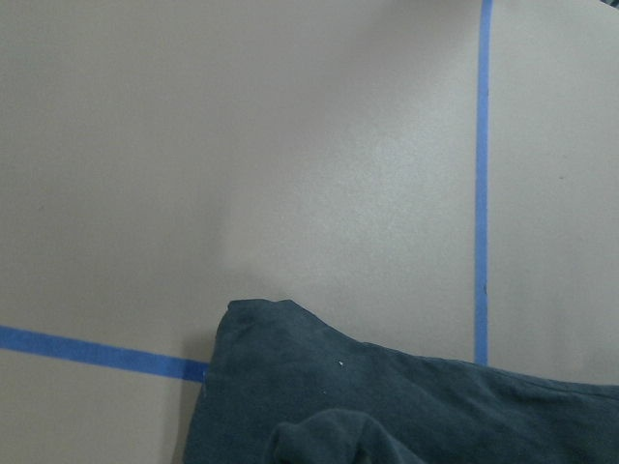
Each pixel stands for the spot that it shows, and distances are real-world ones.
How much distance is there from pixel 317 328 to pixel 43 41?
0.225m

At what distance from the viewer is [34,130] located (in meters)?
0.240

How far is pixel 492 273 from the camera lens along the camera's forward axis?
30.4 centimetres

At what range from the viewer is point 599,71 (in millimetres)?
403

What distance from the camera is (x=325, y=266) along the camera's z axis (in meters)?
0.268

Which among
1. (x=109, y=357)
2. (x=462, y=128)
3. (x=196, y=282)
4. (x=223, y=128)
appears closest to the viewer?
(x=109, y=357)

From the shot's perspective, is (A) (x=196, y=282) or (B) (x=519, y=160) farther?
(B) (x=519, y=160)

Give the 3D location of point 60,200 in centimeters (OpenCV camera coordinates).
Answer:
(-13.0, -1.8, 23.4)

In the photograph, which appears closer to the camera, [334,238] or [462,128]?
[334,238]

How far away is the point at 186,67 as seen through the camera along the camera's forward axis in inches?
10.99

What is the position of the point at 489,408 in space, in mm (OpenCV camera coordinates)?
(105, 101, 261)

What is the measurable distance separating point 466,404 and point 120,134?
25.0cm

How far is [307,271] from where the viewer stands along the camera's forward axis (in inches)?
10.39

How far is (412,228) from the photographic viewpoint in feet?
0.967

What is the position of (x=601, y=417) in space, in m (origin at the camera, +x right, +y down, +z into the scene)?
(0.180, 0.113, 0.277)

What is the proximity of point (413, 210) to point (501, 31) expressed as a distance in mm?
197

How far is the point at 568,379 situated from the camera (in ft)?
0.979

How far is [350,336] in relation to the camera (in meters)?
0.260

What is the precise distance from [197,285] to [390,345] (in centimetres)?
11.7

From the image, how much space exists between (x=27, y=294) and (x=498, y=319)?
0.896ft

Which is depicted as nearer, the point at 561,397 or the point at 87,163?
the point at 87,163

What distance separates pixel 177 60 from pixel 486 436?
0.288 meters

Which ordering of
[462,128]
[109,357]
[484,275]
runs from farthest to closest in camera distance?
[462,128]
[484,275]
[109,357]
